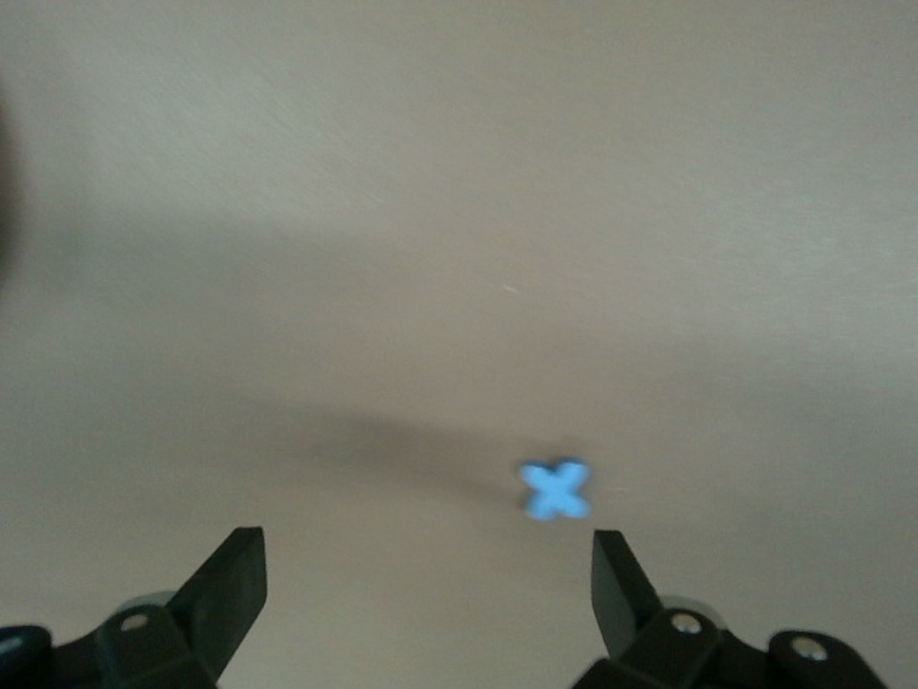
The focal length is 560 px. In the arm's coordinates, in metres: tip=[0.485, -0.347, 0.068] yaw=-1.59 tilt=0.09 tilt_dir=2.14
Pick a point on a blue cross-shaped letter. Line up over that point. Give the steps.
Blue cross-shaped letter: pixel (555, 484)
Spot straight below the gripper: (453, 469)
Gap right in the image ≈ 0.043 m
Gap up in the image ≈ -0.004 m
Image right, in the arm's axes = (cos(yaw), sin(yaw)) = (cos(-1.59), sin(-1.59)) = (-0.019, -1.000)
Image up, in the arm's axes = (-sin(yaw), cos(yaw)) = (1.000, -0.019)
Move = gap right * image right + gap up * image up = 0.043 * (-0.019, -1.000) + (-0.004) * (1.000, -0.019) = (-0.005, -0.043) m
Target = tip + move = (0.485, -0.347) + (-0.005, -0.043) = (0.480, -0.390) m
Distance to move = sqrt((-0.005)^2 + (-0.043)^2) = 0.043 m
Lined up to begin with (within 0.02 m)? 0.043 >= 0.02, so no
